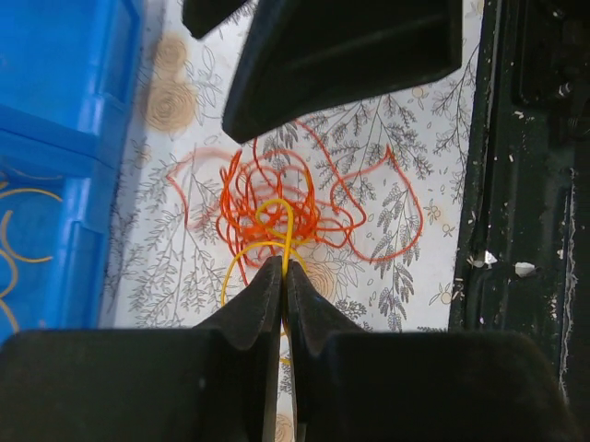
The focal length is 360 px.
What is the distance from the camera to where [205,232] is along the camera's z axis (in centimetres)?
26.5

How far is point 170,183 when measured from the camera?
26.8 centimetres

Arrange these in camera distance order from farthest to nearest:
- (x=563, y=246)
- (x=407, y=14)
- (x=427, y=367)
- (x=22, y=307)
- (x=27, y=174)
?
(x=563, y=246) → (x=22, y=307) → (x=27, y=174) → (x=407, y=14) → (x=427, y=367)

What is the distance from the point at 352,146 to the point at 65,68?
0.741ft

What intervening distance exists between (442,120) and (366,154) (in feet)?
0.22

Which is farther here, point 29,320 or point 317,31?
point 29,320

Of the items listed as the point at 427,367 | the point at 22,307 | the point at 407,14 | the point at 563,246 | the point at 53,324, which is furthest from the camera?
the point at 563,246

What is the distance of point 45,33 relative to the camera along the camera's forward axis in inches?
10.75

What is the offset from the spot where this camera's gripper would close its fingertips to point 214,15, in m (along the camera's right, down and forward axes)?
(-0.031, -0.111, 0.009)

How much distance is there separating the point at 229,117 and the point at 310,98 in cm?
2.9

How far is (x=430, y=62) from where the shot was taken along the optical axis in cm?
11.3

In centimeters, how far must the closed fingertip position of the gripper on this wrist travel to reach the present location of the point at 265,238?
11.6

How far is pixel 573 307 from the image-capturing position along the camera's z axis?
0.27 m

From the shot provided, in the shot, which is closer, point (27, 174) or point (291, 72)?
point (291, 72)

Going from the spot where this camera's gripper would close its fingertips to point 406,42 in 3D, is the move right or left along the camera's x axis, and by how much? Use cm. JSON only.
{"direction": "right", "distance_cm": 3.8}

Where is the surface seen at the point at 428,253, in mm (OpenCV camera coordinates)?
(105, 22, 270)

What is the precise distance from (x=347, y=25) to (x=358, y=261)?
7.35 inches

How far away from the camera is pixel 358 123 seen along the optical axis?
0.911ft

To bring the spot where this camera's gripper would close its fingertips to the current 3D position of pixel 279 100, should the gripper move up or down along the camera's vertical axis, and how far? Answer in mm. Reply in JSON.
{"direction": "up", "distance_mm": 60}

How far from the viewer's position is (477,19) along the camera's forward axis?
0.949 feet

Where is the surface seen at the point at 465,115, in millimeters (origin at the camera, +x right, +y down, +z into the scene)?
(139, -85, 281)

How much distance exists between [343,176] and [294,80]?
16.1cm

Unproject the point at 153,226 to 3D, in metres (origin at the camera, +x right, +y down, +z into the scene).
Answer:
(-0.098, 0.001, 0.264)

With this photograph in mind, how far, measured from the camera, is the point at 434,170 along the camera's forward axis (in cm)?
27.6

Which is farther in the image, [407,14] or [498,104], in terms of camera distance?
[498,104]

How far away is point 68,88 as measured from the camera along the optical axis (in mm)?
270

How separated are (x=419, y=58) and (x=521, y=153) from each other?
220 mm
